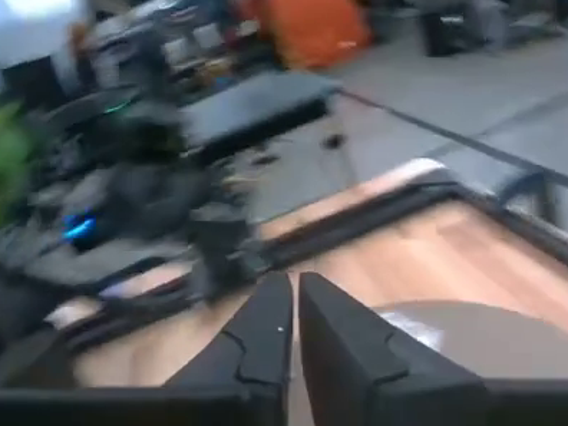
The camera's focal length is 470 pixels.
Tell me how far into the scene point (x=465, y=68) sits, measured from the camera.
Answer:
about 435.0 centimeters
Between point (x=557, y=264) and point (x=418, y=221), which is nearer the lens?
Answer:
point (x=557, y=264)
What depth does the camera see point (x=408, y=52) at?
Answer:
about 539.7 centimeters
How far is point (x=356, y=202) from point (x=518, y=303)?
Answer:
about 34.2 centimeters
Looking at this photo, what's the depth of point (x=518, y=303)?
Answer:
about 49.0 centimeters
dist point (x=418, y=221) to point (x=135, y=300)?
Answer:
about 44.0 centimeters
Based on this photo, what's the distance between point (x=465, y=68) and point (x=557, y=264)?
Answer:
about 429.0 centimeters
